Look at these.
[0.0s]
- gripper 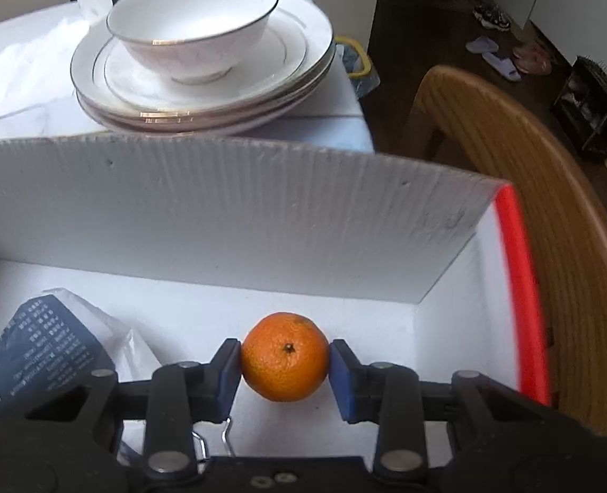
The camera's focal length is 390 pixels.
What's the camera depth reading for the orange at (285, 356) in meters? roughly 0.132 m
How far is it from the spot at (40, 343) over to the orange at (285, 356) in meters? roughly 0.101 m
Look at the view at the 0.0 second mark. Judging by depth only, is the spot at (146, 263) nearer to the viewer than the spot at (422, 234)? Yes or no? no
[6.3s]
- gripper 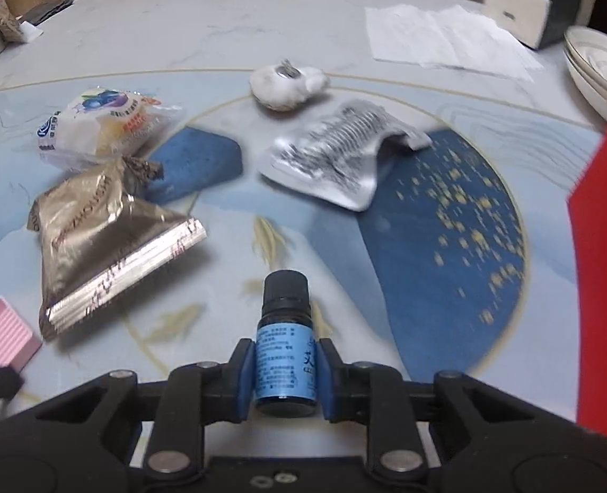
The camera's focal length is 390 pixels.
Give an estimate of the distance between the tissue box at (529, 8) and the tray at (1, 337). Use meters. roughly 0.562 m
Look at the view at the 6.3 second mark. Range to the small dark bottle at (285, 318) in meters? roughly 0.141 m
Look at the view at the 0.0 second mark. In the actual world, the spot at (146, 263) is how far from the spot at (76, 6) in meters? roughly 0.443 m
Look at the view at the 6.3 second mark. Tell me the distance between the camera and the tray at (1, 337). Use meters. roughly 0.164 m
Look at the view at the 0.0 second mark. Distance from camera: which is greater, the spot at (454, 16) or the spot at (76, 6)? the spot at (454, 16)
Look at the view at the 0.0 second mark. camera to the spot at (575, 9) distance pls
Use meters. roughly 1.371 m
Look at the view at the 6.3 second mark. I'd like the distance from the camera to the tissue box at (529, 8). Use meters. roughly 0.339 m
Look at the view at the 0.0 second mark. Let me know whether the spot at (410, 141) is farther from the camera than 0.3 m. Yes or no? yes
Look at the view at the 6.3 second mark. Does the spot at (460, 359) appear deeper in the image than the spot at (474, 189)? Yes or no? no
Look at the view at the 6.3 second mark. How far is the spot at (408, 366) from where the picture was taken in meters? roughly 0.170 m
